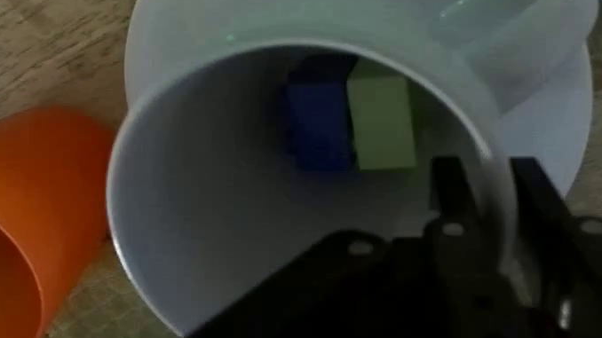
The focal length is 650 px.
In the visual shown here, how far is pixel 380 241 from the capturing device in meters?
0.12

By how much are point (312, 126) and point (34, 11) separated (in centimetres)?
13.1

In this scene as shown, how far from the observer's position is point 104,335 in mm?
295

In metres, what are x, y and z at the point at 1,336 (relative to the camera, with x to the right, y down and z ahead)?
(-0.106, 0.060, 0.250)

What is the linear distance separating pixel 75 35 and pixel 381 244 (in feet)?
0.62

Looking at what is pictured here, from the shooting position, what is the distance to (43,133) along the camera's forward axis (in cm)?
25.4

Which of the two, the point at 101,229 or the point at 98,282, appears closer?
the point at 101,229

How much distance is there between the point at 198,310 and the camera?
174 millimetres

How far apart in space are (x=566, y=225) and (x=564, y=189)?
115 millimetres

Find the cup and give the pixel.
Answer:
(210,186)

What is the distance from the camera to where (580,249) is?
0.12m

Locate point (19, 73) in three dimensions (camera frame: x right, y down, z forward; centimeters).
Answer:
(-11.5, -4.0, 28.0)

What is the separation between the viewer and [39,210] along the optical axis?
220 millimetres

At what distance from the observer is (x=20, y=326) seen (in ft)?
0.82

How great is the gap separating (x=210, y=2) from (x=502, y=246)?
142 mm

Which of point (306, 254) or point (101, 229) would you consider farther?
point (101, 229)

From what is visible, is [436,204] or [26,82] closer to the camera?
[436,204]

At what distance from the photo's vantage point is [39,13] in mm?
265
